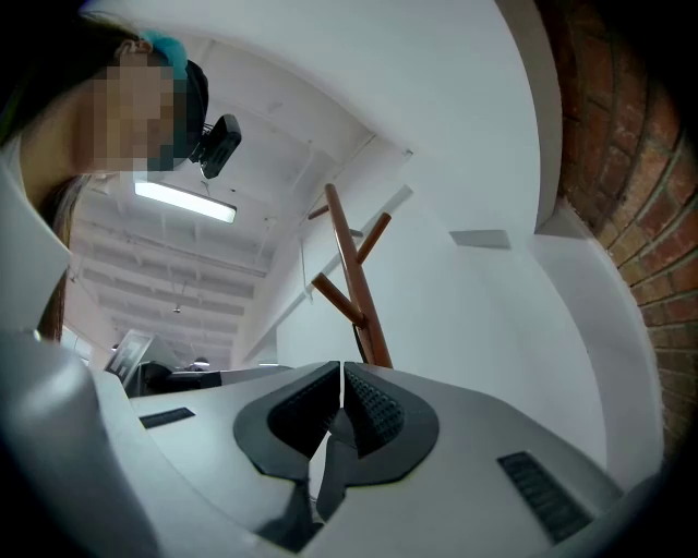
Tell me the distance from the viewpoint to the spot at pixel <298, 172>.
roughly 160 centimeters
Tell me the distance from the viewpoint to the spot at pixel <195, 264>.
roughly 236 centimeters
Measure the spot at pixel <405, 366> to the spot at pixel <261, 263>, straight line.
roughly 278 centimeters
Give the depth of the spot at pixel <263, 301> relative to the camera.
roughly 263 centimeters
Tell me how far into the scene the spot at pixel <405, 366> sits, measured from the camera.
roughly 68 centimeters
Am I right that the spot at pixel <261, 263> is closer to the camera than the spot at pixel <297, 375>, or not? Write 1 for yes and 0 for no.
0
